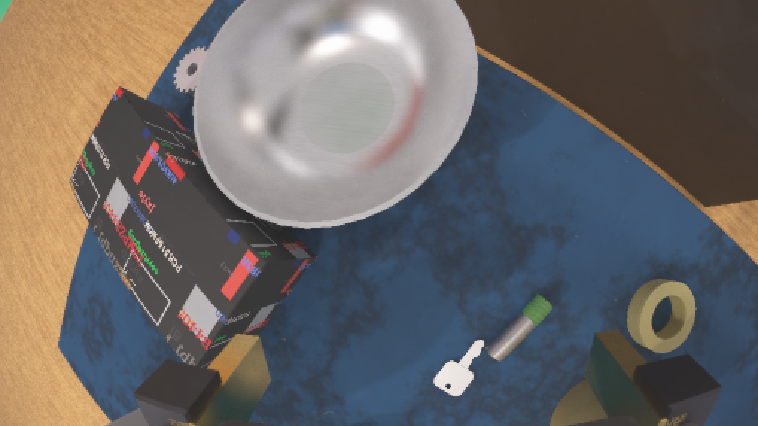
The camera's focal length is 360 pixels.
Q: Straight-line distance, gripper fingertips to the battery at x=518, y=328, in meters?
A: Roughly 0.128 m.
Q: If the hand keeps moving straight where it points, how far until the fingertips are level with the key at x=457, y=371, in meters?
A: Roughly 0.105 m.
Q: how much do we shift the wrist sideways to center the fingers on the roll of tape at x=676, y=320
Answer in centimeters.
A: 18.6 cm to the right.
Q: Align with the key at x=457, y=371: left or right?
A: Right.
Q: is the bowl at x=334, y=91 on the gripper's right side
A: No.
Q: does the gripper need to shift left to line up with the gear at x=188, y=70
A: Yes.
